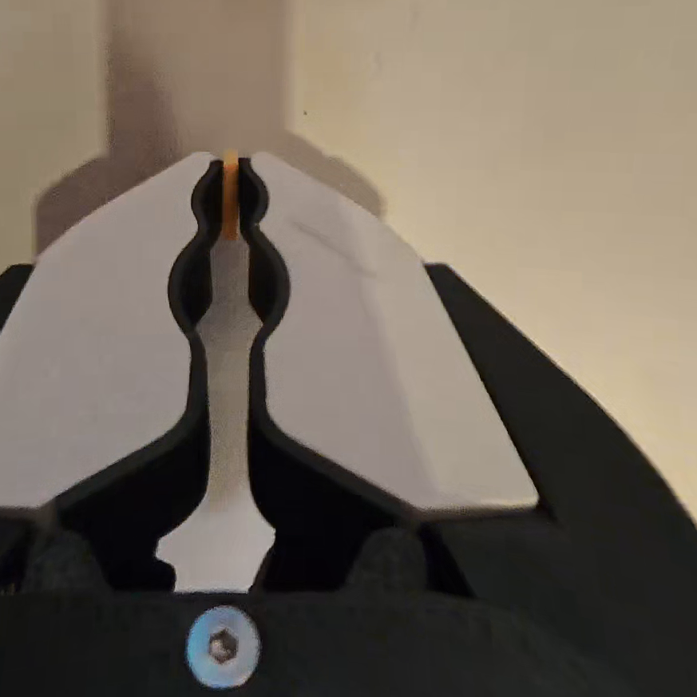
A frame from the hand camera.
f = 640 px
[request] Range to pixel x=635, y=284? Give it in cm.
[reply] 19.3 cm
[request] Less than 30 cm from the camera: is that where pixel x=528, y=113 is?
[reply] Yes
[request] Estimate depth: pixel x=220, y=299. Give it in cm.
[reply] 17.6 cm
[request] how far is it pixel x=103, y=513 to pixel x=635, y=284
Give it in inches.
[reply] 6.5 in
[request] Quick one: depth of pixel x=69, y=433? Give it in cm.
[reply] 7.0 cm
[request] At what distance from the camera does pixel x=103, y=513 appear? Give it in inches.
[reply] 2.7 in
